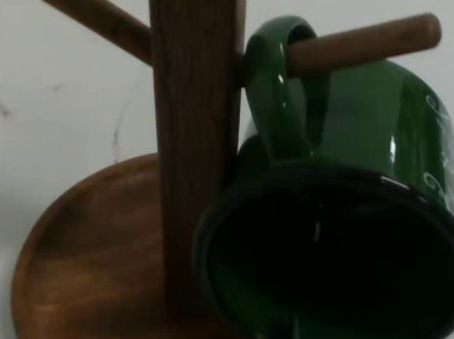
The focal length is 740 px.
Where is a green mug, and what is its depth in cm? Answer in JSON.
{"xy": [337, 230], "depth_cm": 29.0}
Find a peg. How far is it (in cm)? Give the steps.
Location: (362, 42)
Edge pixels: (288, 63), (440, 28)
Size in the image = sqrt((440 - 288)^2 + (63 - 28)^2) = 156 px
Physical size: about 4.3 cm
Distance = focal length * physical size / size in the image = 740 * 4.3 / 156 = 20.4 cm
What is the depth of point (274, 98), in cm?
20.6
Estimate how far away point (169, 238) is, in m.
0.276
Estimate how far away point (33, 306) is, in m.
0.302
